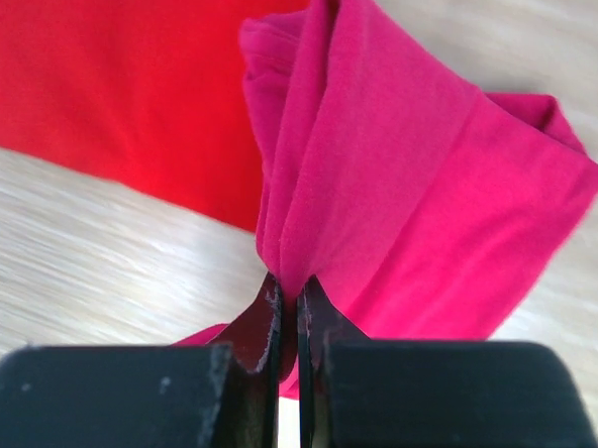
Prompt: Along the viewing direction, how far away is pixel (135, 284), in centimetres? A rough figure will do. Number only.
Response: 30

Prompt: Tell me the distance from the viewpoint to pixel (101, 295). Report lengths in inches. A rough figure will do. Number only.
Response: 12

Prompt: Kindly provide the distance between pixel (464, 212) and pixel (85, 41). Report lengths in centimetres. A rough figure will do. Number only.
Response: 26

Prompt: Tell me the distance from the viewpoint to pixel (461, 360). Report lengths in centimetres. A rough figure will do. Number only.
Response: 3

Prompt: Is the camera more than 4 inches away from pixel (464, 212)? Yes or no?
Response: yes

